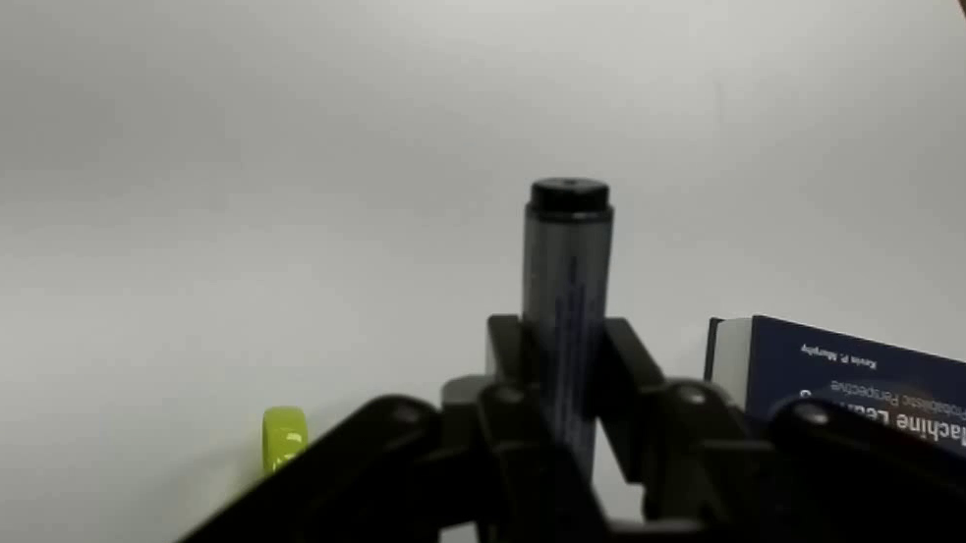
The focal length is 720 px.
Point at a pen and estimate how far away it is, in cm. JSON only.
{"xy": [570, 265], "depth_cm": 15.4}
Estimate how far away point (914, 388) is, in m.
0.44
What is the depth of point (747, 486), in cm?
9.5
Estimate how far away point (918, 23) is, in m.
0.55
